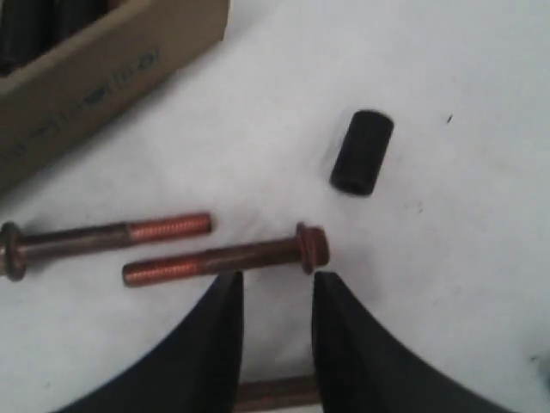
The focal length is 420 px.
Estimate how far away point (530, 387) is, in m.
0.176
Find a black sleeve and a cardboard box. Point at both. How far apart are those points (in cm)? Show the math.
Black sleeve: pixel (361, 152), depth ≈ 16.7 cm
Cardboard box: pixel (95, 70), depth ≈ 13.4 cm
Difference across the image ≈ 9.3 cm
Depth difference = 16.7 − 13.4 = 3.3 cm
Straight-line distance = √(difference across the image² + depth difference²) = √(9.3² + 3.3²) = 9.9 cm
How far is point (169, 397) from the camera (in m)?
0.062
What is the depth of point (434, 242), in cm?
18.3
